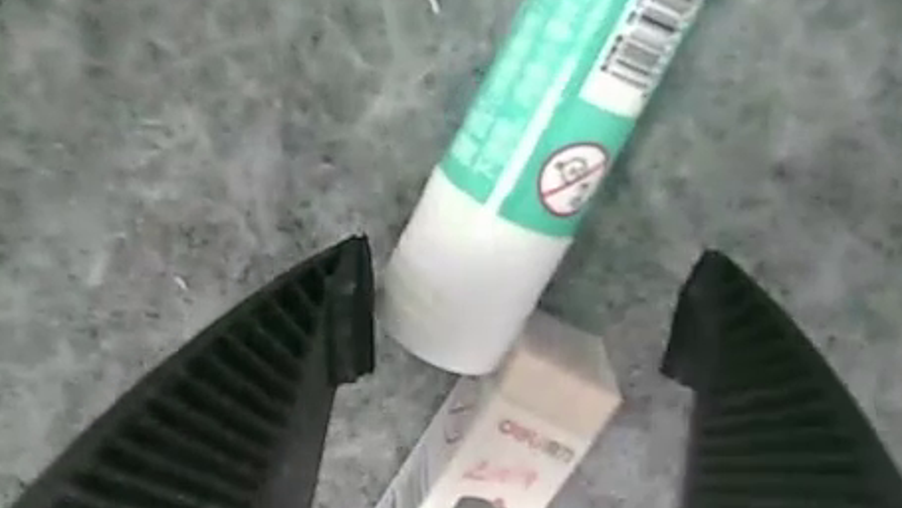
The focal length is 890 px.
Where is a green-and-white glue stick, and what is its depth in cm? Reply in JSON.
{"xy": [601, 32], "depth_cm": 10.5}
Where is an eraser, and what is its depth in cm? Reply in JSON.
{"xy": [492, 489], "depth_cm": 12.4}
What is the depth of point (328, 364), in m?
0.112
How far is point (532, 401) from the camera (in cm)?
12.0
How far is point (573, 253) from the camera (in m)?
0.130
